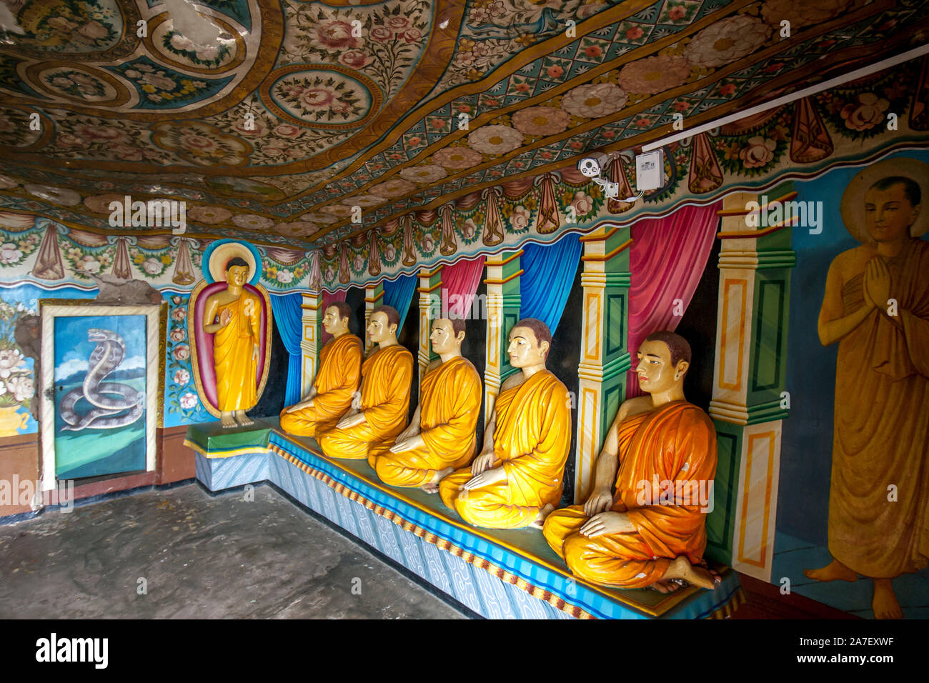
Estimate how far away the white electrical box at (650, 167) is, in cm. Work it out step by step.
Opposite edges: (650, 151), (650, 190)
Physical size ≈ 23.2 cm
Size in the image = 190 - 151 = 39 px
Focal length ≈ 450 px
Distance from the camera = focal length · physical size / size in the image = 450 · 23.2 / 39 = 267.7 cm
